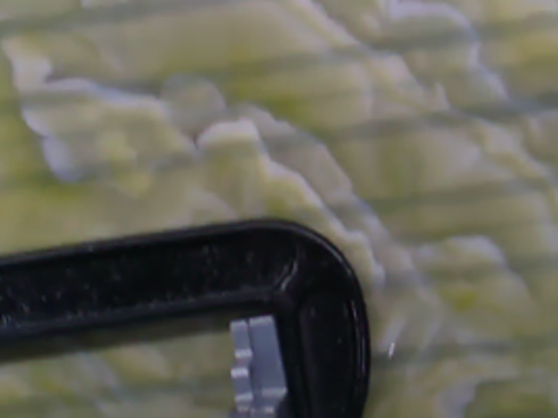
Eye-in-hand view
lens-to-surface at (x=419, y=82) distance: 475 millimetres
measured distance the surface at (x=311, y=244) to the surface at (x=203, y=38): 120 millimetres
3D distance between the surface at (x=442, y=105) and the surface at (x=75, y=71): 189 millimetres
distance from camera to the surface at (x=311, y=244): 470 millimetres
the surface at (x=479, y=173) distance to camera: 472 millimetres
